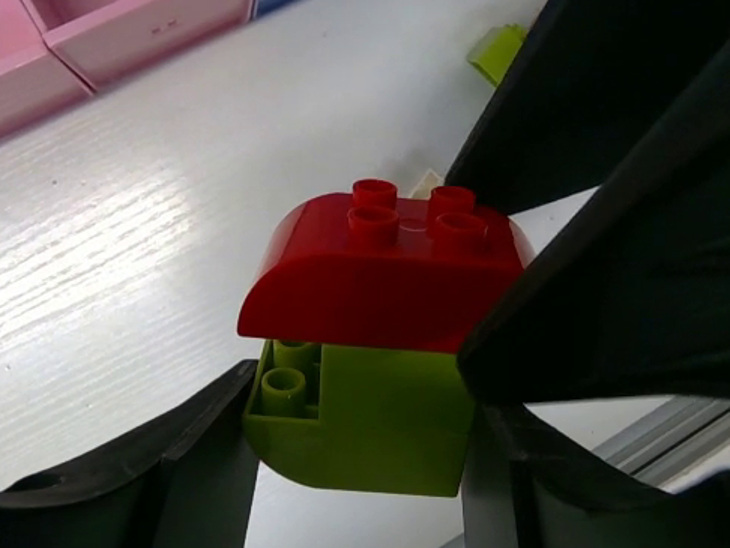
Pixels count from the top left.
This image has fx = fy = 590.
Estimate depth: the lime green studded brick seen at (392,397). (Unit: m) 0.116
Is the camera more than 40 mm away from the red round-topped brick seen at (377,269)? yes
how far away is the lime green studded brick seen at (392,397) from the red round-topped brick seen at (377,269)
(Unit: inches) 1.1
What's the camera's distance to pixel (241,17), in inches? 10.3
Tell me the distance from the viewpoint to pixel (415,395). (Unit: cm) 11.5
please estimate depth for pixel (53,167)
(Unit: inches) 10.1
